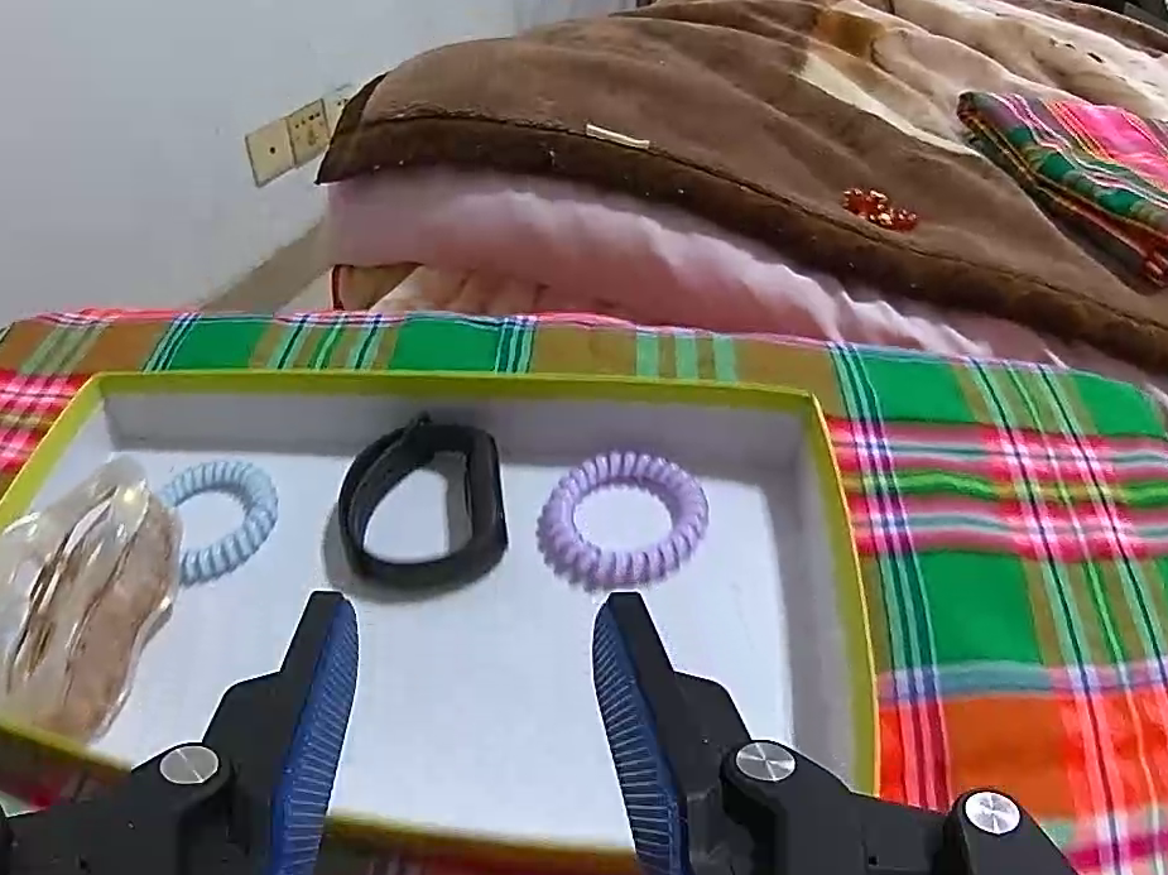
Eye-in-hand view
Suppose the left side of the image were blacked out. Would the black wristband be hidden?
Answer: Yes.
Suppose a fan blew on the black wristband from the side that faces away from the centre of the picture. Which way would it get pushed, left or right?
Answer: Right.
